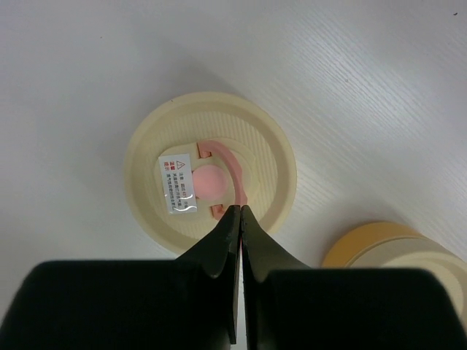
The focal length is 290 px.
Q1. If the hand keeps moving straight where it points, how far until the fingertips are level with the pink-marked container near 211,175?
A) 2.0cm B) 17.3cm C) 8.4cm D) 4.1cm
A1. D

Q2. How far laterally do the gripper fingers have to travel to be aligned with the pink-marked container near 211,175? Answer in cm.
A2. Left: 1.8cm

